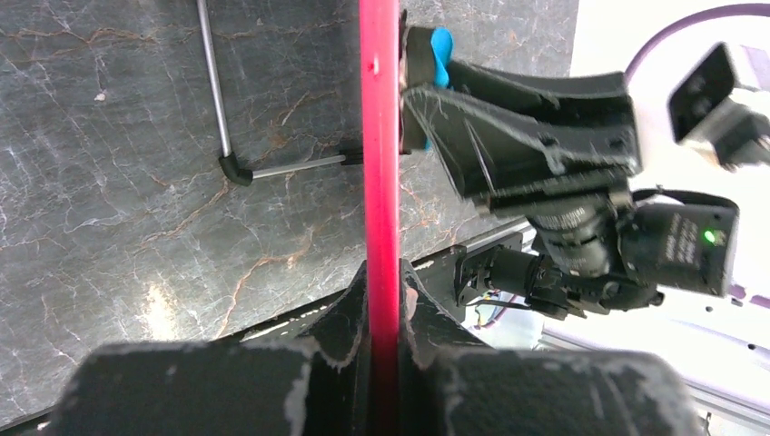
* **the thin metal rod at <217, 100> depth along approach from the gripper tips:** 13.0 centimetres
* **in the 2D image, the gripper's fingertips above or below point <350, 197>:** below
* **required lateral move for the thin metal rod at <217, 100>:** left
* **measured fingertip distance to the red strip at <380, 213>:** 7.7 centimetres
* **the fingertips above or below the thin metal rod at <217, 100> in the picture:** below
